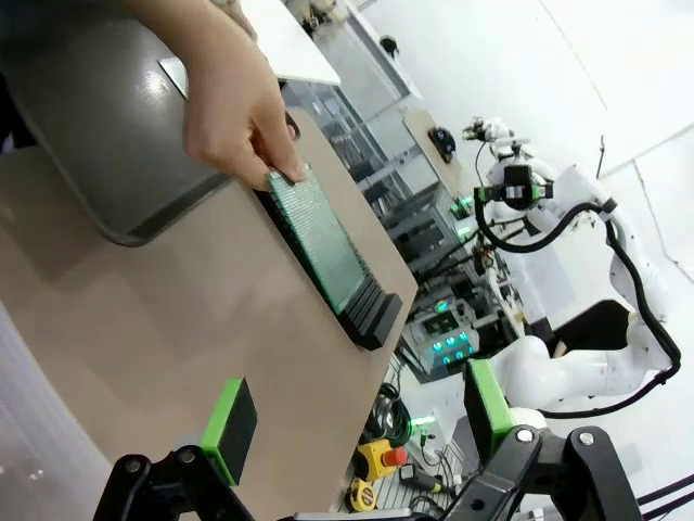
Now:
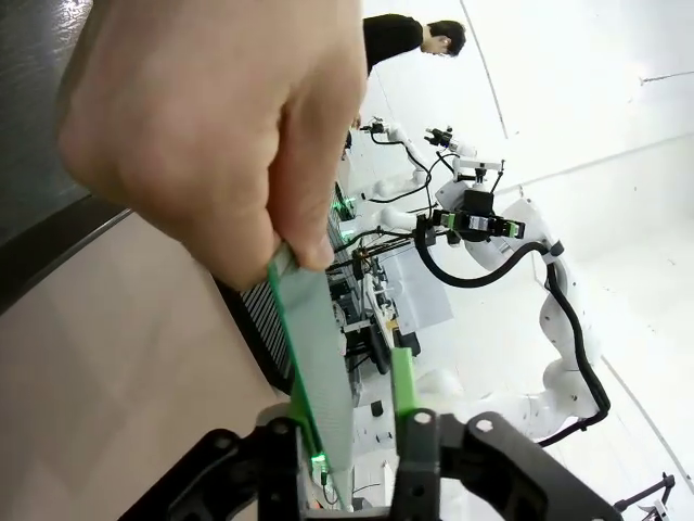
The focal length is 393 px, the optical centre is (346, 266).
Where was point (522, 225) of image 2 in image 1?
[549, 186]
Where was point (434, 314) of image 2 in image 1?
[558, 299]
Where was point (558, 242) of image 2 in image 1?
[610, 199]
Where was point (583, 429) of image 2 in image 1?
[663, 383]
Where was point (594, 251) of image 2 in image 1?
out of view
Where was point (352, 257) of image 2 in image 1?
[472, 253]
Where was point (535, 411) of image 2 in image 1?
[612, 367]
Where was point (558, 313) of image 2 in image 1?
[622, 267]
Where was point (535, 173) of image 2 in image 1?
[644, 143]
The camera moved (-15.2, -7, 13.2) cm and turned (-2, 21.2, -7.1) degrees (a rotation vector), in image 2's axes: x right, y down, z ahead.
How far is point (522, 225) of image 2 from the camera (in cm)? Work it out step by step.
In image 1: (549, 186)
Lens distortion: too large to triangulate
Depth ~ 57.5 cm
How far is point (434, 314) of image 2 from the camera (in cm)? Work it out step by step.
In image 1: (558, 299)
Lens distortion: too large to triangulate
Depth ~ 252.7 cm
